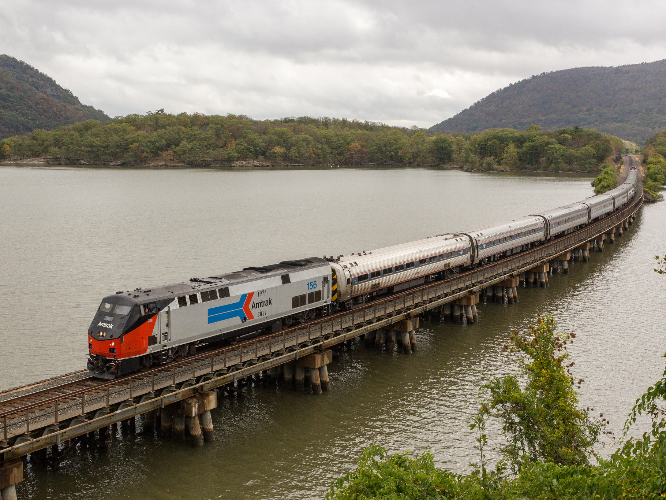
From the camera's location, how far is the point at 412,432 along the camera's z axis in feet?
95.4

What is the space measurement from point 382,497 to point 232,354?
16.2 m

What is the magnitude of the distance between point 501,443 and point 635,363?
16842mm

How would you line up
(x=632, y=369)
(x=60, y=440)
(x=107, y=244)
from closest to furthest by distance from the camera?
(x=60, y=440) → (x=632, y=369) → (x=107, y=244)

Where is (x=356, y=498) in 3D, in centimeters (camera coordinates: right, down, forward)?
(59, 629, 1422)

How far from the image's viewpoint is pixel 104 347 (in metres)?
25.6

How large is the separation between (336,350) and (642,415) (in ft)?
62.6

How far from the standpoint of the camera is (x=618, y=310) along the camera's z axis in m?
50.6

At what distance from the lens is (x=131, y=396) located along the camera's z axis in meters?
23.6

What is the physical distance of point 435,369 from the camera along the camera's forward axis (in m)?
37.5

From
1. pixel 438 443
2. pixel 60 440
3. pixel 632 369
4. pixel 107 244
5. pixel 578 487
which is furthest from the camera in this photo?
pixel 107 244

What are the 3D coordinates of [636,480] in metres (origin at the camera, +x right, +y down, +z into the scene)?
(7.08, 5.37, 13.01)

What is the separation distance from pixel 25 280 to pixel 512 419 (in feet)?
172

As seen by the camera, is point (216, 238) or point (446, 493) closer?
point (446, 493)

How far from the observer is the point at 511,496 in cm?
1366

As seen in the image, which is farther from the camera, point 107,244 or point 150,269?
point 107,244

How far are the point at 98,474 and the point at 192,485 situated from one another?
414 centimetres

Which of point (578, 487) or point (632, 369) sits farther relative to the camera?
point (632, 369)

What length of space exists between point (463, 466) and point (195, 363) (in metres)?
13.6

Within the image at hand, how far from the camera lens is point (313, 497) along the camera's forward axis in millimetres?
23841

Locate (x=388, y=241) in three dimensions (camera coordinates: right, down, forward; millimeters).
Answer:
(7687, -1102, 77835)

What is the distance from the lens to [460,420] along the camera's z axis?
3031 centimetres

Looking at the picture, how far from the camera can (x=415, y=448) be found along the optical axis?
27.4 meters
